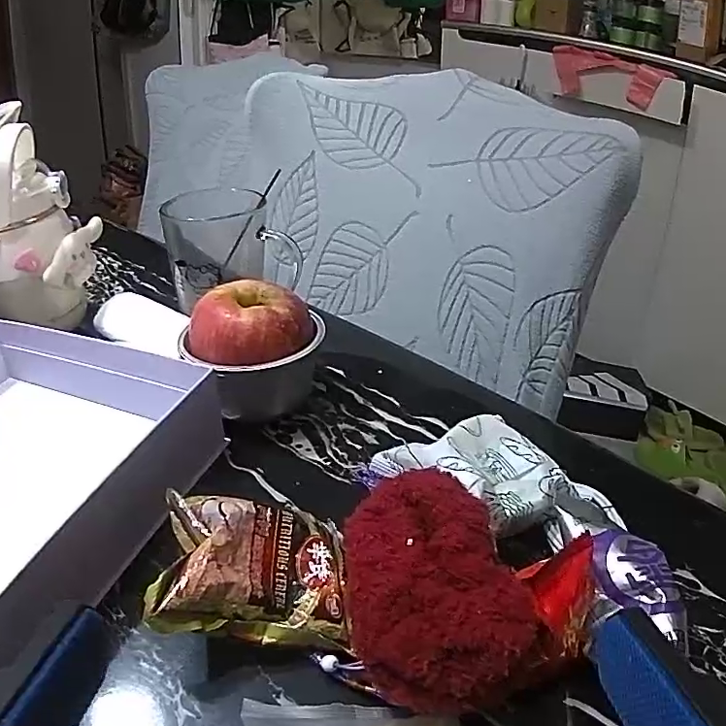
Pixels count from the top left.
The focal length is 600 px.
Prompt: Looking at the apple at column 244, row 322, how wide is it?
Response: 78mm.

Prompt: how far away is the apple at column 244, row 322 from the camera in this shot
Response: 351mm.

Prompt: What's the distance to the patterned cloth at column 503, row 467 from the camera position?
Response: 310mm.

